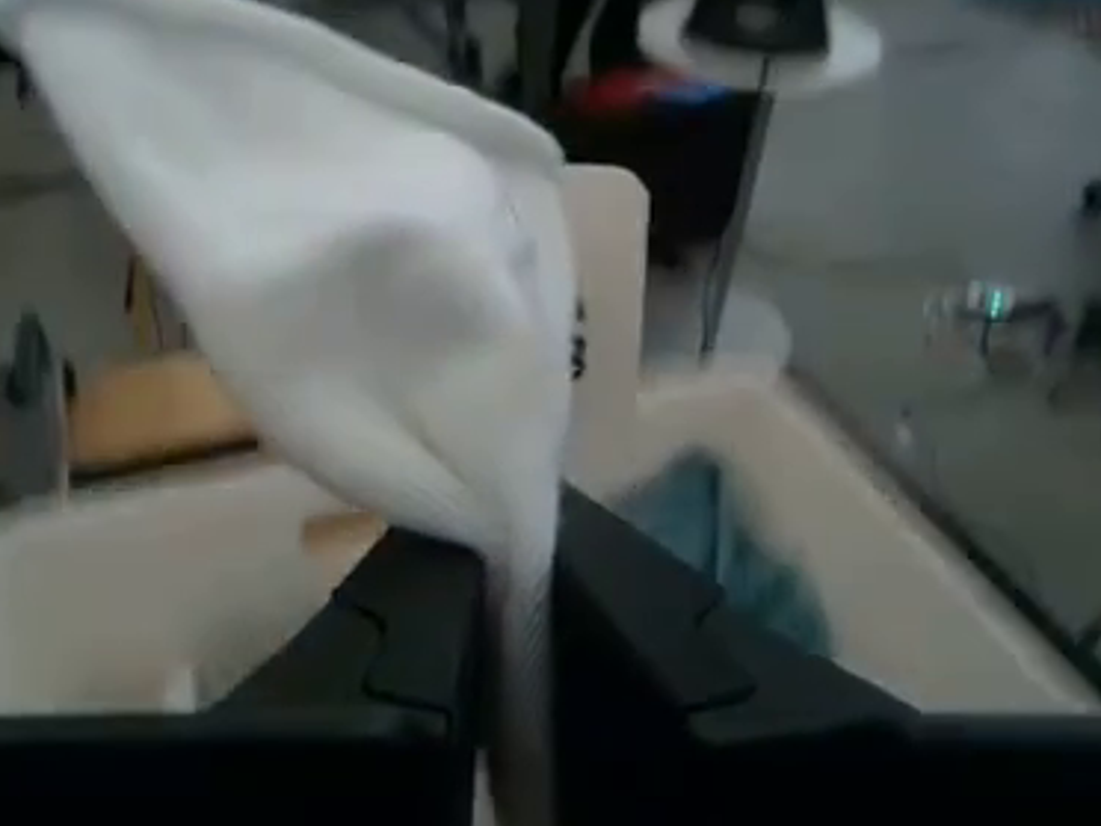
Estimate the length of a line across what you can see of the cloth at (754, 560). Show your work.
Actual span ~ 8.0 cm
Opposite edges: (656, 478), (824, 618)
Apparent span = sqrt((824 - 656)**2 + (618 - 478)**2) = 219 px
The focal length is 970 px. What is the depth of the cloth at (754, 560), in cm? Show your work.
Depth = focal length * actual span / apparent span = 970 * 8.0 / 219 = 35.4 cm
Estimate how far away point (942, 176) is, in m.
2.511
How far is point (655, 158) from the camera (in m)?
2.032
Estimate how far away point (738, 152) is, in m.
2.006
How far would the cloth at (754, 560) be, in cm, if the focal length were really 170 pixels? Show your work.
Depth = focal length * actual span / apparent span = 170 * 8.0 / 219 = 6.2 cm
